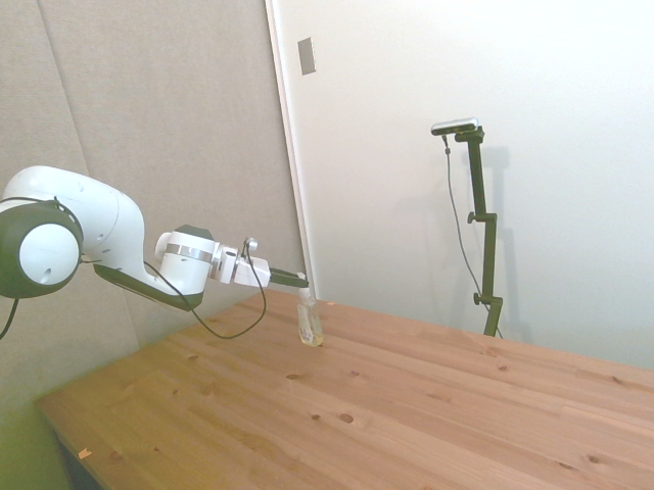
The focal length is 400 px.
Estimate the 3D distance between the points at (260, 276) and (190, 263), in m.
0.147
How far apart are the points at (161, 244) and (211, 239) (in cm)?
12.2
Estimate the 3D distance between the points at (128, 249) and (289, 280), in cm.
39.0
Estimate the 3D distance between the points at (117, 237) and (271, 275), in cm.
37.7
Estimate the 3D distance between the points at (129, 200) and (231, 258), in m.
0.273
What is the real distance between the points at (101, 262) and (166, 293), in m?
0.146
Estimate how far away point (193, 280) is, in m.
0.815
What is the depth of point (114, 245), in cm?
62.9
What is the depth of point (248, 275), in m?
0.875
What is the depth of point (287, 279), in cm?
95.3
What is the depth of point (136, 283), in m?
0.697
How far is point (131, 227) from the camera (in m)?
0.642
